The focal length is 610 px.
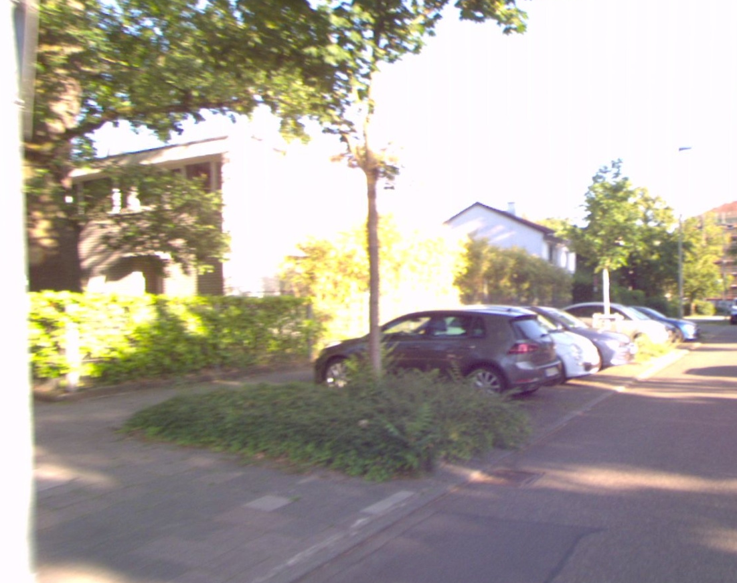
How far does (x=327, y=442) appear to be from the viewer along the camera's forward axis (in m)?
6.34

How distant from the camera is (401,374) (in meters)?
9.53

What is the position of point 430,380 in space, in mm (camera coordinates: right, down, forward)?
(1019, 1363, 9257)

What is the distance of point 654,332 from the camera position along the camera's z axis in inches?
682

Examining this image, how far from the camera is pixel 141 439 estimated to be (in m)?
7.59

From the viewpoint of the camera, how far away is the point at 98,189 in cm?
2300

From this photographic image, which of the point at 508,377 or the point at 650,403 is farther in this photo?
the point at 650,403

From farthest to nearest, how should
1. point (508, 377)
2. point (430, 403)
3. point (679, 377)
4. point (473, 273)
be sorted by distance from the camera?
1. point (473, 273)
2. point (679, 377)
3. point (508, 377)
4. point (430, 403)

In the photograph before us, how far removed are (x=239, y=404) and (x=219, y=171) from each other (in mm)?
12695

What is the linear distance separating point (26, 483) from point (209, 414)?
203cm

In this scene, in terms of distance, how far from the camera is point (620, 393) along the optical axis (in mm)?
10253

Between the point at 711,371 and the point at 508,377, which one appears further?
the point at 711,371

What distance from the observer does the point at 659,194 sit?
5117 centimetres

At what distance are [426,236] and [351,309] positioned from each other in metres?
3.80

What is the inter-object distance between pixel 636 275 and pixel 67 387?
165 feet

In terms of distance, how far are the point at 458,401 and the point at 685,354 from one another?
13249 mm

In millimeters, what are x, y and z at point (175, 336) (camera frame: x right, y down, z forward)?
(-3054, 769, 11389)

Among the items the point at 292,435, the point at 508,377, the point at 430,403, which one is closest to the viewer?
the point at 292,435

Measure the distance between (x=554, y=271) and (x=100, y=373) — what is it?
16811mm

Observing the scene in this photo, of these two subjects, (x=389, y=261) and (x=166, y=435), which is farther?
(x=389, y=261)

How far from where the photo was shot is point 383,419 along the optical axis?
6.75m

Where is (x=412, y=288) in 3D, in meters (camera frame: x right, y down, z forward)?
(1.44, -0.08, 17.65)

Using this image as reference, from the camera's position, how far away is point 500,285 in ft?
73.2
